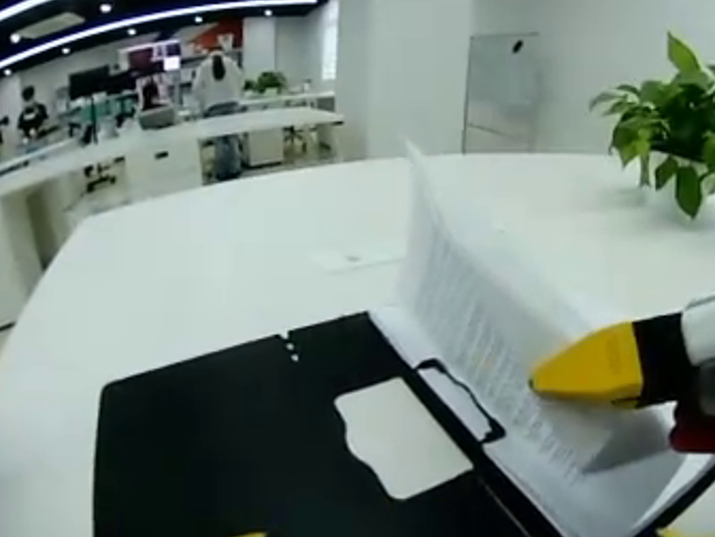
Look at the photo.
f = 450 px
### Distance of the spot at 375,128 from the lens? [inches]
Its depth is about 112.5 inches.

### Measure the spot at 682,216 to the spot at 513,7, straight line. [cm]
About 309.5 centimeters, straight-line.

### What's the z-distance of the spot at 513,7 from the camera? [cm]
I'd estimate 304.0 centimeters.

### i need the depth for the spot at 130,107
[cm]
481.4 centimeters.

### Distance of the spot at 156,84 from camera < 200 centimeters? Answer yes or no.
No

